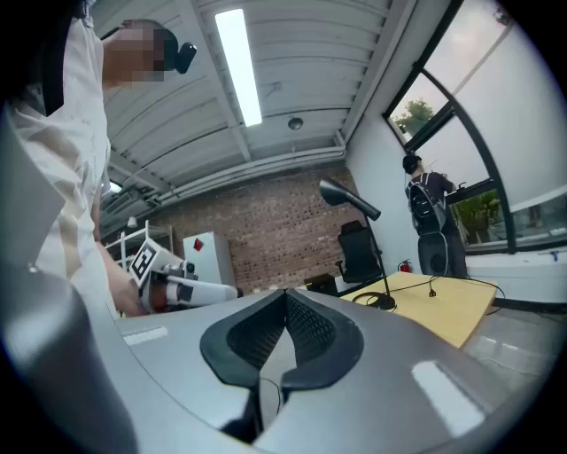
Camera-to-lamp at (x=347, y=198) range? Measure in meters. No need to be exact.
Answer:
0.5
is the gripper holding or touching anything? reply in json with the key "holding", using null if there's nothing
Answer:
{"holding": null}
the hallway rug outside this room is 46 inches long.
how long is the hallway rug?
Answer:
the hallway rug is 46 inches long.
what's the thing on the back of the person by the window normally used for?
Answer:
it's normally used for carrying your stuff around hands-free.
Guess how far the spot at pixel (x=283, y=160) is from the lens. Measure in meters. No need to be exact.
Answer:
2.2
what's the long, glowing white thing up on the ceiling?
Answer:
it's a ceiling light.
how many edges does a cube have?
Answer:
twelve edges
